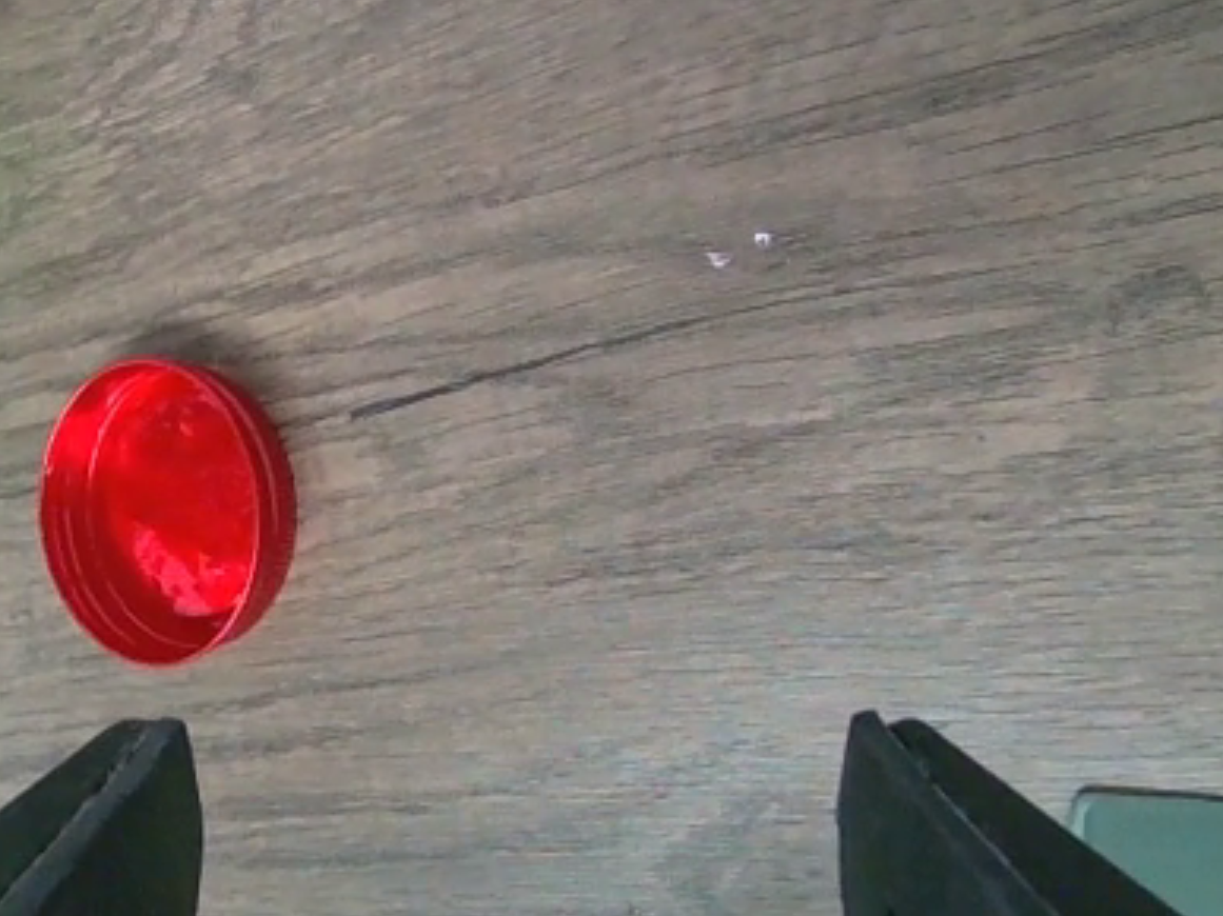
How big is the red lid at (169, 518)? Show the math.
Physical span: about 6.3 cm
Opposite edges: (169, 364), (169, 661)
Span in the image = 661 - 364 = 297 px
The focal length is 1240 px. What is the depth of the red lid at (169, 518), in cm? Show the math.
Distance from the camera = focal length * physical span / span in the image = 1240 * 6.3 / 297 = 26.3 cm
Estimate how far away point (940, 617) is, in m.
0.19
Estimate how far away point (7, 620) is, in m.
0.30
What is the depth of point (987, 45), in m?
0.19
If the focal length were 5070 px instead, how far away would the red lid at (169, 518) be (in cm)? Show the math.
Distance from the camera = focal length * physical span / span in the image = 5070 * 6.3 / 297 = 107.5 cm
